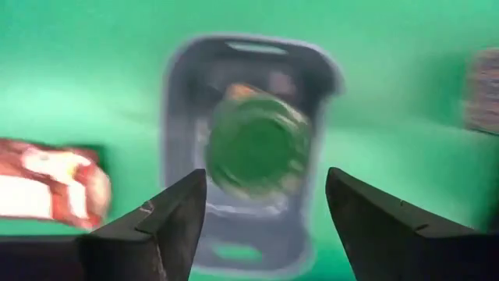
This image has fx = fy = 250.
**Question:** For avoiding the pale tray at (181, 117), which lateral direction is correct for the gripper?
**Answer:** right

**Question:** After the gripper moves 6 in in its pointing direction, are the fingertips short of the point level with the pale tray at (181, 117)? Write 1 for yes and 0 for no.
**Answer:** 0

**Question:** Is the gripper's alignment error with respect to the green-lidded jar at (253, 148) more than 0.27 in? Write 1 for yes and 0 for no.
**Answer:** 1

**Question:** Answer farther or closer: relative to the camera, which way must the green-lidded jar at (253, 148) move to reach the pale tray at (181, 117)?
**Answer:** farther

